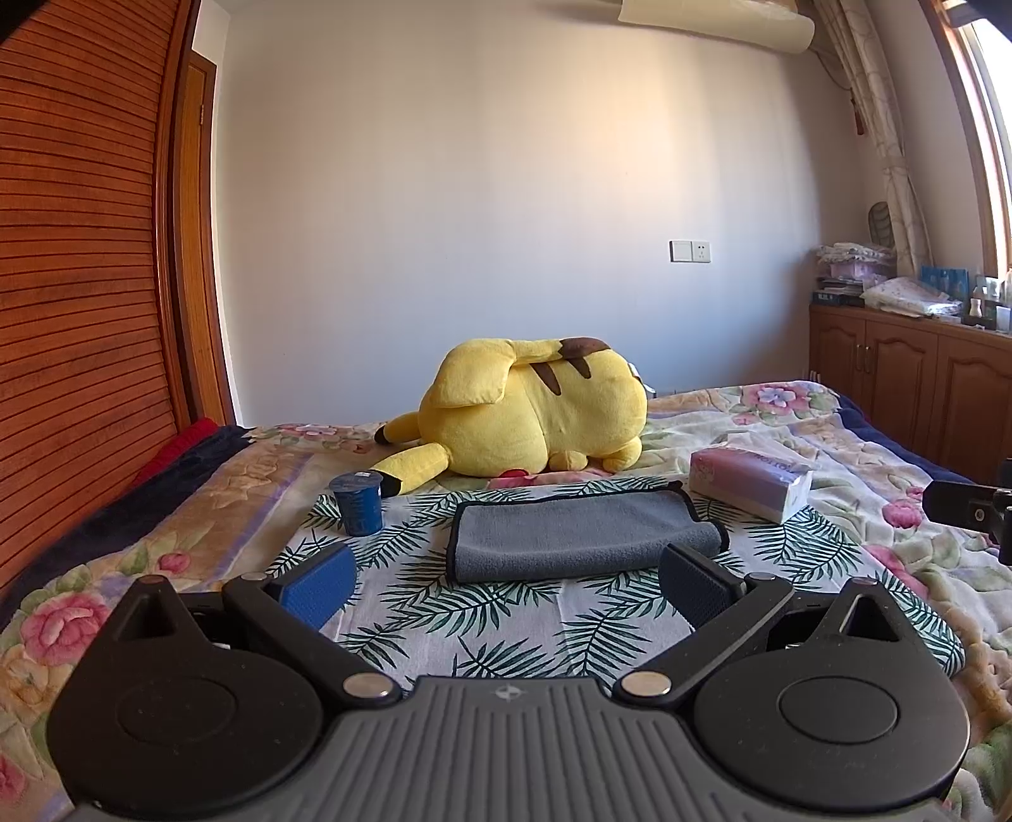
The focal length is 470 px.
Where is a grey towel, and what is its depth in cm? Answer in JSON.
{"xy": [553, 537], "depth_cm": 51.6}
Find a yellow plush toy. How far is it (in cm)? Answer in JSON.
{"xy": [504, 403], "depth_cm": 74.3}
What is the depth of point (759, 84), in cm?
140.0
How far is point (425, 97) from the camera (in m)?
1.45
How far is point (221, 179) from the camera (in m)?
1.50
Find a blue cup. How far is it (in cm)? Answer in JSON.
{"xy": [356, 492], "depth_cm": 53.9}
